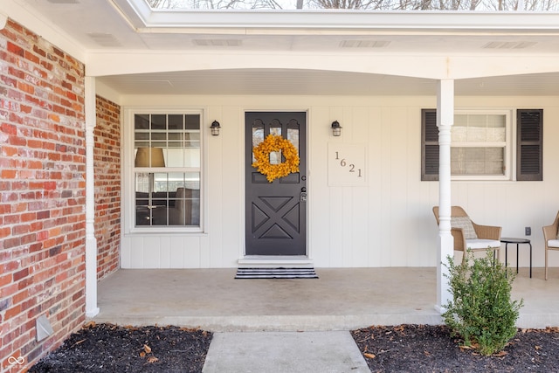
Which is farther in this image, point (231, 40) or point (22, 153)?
point (231, 40)

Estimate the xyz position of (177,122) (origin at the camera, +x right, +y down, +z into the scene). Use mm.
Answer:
(-1363, -854, 6012)

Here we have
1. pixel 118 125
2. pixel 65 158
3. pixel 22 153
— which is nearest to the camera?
pixel 22 153

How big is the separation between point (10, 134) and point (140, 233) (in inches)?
127

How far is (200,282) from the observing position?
516cm

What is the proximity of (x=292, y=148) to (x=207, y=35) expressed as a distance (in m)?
2.59

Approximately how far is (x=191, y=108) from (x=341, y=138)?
2022 millimetres

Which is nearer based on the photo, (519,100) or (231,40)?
(231,40)

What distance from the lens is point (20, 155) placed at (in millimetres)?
2945

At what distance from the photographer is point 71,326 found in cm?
365

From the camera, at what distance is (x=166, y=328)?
12.6 ft

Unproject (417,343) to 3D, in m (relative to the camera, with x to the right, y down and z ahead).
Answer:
(1.10, 1.26, 3.60)

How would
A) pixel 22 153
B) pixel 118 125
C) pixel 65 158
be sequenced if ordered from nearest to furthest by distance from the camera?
pixel 22 153 < pixel 65 158 < pixel 118 125

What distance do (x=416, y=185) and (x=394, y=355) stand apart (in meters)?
3.10

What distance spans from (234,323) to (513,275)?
7.60ft

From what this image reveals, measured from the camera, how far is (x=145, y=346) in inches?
136

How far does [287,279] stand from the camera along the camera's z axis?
17.5ft

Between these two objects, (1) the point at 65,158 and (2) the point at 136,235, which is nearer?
(1) the point at 65,158

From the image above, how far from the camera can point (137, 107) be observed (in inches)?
233

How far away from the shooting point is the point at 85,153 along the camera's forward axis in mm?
3926

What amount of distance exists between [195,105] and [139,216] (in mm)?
1663

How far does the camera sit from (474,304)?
3404 millimetres

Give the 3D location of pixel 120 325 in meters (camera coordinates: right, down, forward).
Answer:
(-1.38, 1.21, 3.90)
